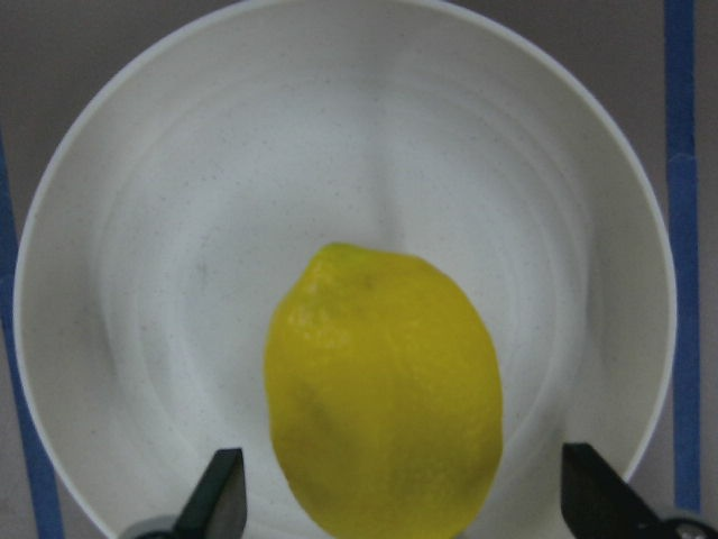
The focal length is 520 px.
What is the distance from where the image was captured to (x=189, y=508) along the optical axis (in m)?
0.115

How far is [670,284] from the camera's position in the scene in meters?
0.158

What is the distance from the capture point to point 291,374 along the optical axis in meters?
0.134

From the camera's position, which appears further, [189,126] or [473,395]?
[189,126]

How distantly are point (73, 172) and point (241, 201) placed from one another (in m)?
0.050

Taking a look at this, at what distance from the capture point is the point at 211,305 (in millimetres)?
178

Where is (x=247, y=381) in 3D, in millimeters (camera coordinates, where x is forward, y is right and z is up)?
(182, -39, -38)

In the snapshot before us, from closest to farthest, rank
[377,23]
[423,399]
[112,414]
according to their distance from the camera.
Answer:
[423,399] < [377,23] < [112,414]

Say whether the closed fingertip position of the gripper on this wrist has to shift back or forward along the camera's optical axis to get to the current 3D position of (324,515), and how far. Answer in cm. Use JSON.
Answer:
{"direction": "back", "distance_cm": 2.1}

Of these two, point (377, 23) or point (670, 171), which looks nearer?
point (377, 23)

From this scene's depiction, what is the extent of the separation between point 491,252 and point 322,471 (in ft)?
0.296

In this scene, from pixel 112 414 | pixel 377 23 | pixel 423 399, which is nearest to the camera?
pixel 423 399

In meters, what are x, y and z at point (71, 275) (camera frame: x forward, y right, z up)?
(0.164, -0.091, -0.001)

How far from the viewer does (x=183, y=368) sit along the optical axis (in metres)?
0.180

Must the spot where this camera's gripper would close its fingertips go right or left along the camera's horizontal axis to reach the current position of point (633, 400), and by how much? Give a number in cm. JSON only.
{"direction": "right", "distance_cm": 7.5}

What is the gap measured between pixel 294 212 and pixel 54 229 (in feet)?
0.238

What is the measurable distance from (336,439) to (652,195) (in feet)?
0.379

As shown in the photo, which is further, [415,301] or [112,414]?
[112,414]

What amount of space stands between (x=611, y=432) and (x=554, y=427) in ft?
0.061

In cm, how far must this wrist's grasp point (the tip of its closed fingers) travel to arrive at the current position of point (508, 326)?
5.9

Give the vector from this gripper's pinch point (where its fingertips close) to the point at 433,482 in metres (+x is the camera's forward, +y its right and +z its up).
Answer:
(-0.029, 0.006, 0.005)

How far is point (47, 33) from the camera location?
0.170m

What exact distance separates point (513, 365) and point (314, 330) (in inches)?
3.36

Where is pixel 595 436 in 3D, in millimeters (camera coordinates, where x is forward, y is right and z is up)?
(174, 79, -55)

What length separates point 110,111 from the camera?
0.149m

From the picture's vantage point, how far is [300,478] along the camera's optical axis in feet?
0.457

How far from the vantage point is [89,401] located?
0.557ft
